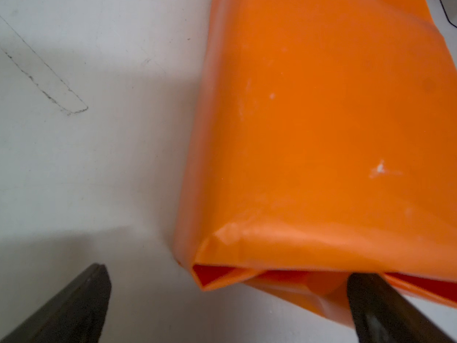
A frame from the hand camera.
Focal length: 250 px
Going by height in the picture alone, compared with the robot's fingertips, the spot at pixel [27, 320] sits lower.
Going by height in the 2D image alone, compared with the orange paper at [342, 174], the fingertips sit lower.
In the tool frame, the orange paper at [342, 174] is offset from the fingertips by 0.044 m to the right, 0.033 m up and 0.017 m forward.
